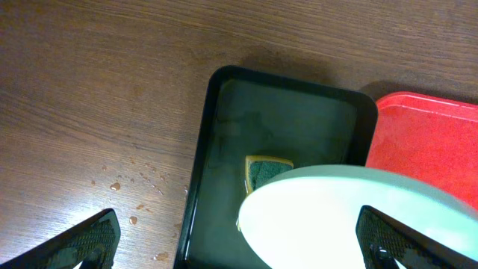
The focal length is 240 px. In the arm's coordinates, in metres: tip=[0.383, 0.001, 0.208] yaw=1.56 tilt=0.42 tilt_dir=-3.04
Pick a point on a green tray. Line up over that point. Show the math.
Green tray: pixel (223, 149)
Spot straight below the gripper: (247, 157)
Offset right in the image ≈ -0.031 m
Offset up in the image ≈ 0.008 m
Image right, in the arm's axes = (cos(yaw), sin(yaw)) = (cos(1.56), sin(1.56)) = (0.011, 1.000)
Image up, in the arm's axes = (-sin(yaw), cos(yaw)) = (-1.000, 0.011)
Move = offset right × image right + offset up × image up = -0.031 × (0.011, 1.000) + 0.008 × (-1.000, 0.011) = (-0.008, -0.031) m
Target = tip + move = (0.383, 0.001) + (-0.008, -0.031) = (0.375, -0.030) m
Distance to move = √((-0.008)² + (-0.031)²) = 0.032 m
Lined up before the move (within 0.02 m)? 0.032 ≥ 0.02, so no
